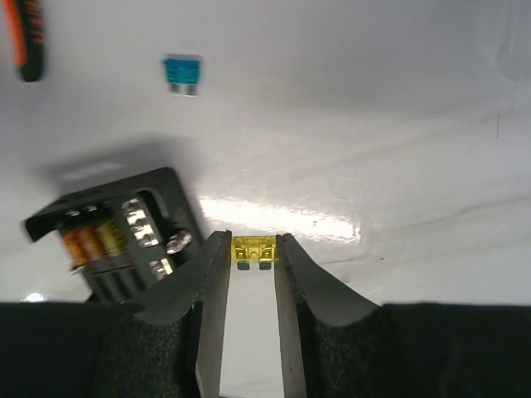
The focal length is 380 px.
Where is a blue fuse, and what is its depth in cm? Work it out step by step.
Location: (183, 69)
Endpoints: (165, 76), (200, 76)
Size in the image = 200 − 165 = 35 px
Physical size ≈ 1.8 cm
Distance from the camera = focal length × physical size ÷ size in the image = 380 × 1.8 ÷ 35 = 19.5 cm
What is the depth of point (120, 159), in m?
0.217
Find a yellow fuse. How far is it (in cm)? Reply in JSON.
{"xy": [249, 249], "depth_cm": 13.4}
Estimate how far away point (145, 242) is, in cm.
20.9
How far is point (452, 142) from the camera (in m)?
0.192
